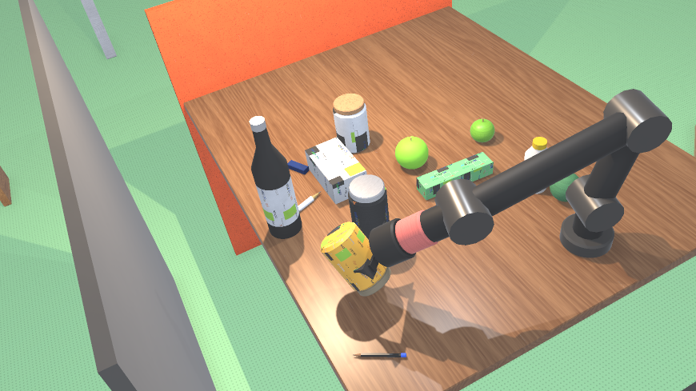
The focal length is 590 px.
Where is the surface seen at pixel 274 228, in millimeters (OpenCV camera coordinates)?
(-164, 73, 1306)

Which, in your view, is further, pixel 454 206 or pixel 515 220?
pixel 515 220

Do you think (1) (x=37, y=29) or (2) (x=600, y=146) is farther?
(1) (x=37, y=29)

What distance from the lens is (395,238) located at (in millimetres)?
1046

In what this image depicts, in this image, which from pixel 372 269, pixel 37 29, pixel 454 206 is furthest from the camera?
pixel 37 29

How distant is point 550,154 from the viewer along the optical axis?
0.992 metres

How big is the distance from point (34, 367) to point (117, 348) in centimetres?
164.6

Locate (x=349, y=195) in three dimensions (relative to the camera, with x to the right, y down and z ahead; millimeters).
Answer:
(2, 0, 1206)

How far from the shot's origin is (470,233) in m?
0.980

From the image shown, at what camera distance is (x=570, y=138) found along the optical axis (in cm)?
100.4

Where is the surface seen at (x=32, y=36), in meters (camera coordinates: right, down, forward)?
(-0.630, -0.318, 1.175)

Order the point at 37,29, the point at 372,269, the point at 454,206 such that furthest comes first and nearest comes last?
the point at 37,29
the point at 372,269
the point at 454,206

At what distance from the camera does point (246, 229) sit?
2205 mm

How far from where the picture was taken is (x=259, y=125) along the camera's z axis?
1137mm

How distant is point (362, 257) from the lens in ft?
3.602

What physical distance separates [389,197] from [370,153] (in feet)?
0.574

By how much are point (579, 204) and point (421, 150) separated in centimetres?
39.7

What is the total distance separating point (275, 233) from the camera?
1316mm

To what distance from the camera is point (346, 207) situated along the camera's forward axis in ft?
4.506

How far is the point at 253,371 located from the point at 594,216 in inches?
47.66

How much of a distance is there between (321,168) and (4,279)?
1.626 meters

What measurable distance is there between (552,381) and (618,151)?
0.956 metres
